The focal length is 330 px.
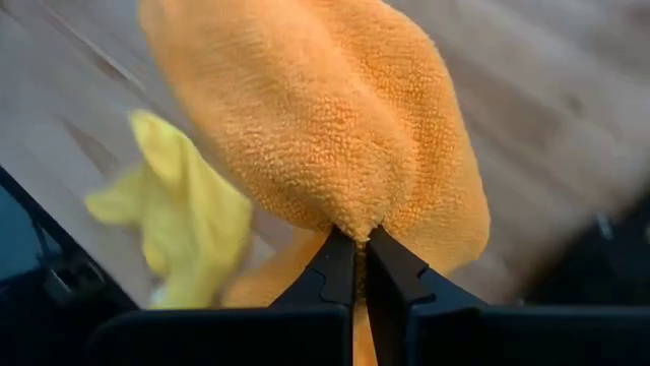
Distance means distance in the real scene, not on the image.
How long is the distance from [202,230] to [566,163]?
37.5 centimetres

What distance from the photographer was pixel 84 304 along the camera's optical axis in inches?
15.85

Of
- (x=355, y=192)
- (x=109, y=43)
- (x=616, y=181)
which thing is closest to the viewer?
(x=355, y=192)

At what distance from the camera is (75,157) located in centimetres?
45.2

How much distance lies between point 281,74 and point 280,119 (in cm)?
1.4

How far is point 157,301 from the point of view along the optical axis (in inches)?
15.95

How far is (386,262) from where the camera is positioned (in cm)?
7.8

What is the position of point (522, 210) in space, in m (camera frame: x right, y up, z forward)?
(0.192, -0.026, 0.328)

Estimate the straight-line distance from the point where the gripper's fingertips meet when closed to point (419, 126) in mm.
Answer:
44

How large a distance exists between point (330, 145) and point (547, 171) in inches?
12.19

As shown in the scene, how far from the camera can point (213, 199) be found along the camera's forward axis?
370 mm

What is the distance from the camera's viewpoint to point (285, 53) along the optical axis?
0.105 metres

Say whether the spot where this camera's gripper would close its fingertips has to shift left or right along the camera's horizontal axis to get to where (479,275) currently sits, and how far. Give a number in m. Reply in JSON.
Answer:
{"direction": "right", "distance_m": 0.143}

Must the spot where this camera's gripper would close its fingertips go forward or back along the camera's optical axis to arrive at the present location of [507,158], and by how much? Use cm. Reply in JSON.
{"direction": "forward", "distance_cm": 22.1}

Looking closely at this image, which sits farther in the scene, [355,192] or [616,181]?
[616,181]

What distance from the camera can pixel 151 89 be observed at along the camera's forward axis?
1.390 feet

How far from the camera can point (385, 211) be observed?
0.339 ft

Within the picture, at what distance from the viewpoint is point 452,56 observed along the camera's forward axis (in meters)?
0.341

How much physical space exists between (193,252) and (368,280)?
315mm

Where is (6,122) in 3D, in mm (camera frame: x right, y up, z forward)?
(-475, 92, 478)

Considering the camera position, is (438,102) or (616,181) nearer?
(438,102)

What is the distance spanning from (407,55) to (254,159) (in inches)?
2.45

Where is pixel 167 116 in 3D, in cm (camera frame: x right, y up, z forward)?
(-20.9, 8.8, 41.9)

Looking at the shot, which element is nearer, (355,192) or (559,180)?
(355,192)

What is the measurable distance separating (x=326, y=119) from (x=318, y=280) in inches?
2.00

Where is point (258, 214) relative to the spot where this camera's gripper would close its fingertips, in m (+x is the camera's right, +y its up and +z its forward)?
(-0.096, -0.015, 0.281)

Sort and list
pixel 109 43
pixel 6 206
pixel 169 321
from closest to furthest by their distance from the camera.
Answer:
pixel 169 321 < pixel 109 43 < pixel 6 206
